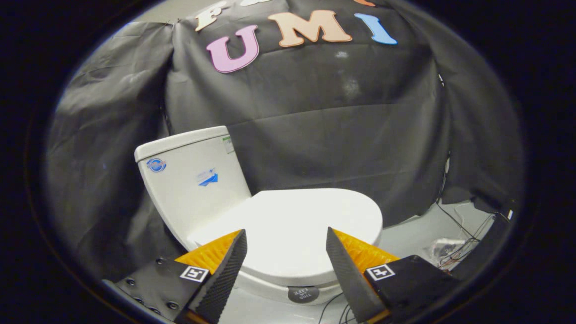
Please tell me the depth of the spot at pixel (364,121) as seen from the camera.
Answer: The spot at pixel (364,121) sits about 63.6cm away.
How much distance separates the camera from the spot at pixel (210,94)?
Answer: Roughly 68.4cm from the viewpoint.
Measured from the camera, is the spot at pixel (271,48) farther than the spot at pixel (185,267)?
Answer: Yes
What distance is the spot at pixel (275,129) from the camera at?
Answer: The spot at pixel (275,129) sits about 69.4cm away.
